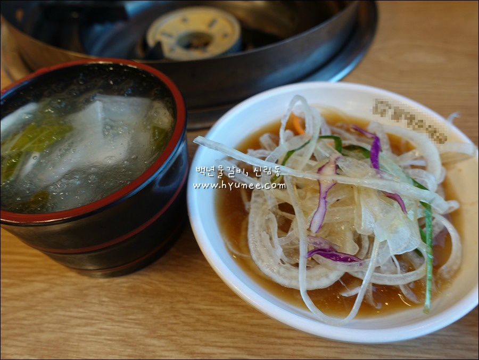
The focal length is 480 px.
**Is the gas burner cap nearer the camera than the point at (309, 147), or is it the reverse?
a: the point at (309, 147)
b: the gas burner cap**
a: the point at (309, 147)

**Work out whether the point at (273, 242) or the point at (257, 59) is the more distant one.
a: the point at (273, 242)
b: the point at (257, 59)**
b: the point at (257, 59)

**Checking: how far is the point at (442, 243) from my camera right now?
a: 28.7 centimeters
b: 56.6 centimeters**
a: 28.7 centimeters

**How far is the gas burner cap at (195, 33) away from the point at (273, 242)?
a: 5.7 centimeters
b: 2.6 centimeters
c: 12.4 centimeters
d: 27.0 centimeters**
d: 27.0 centimeters

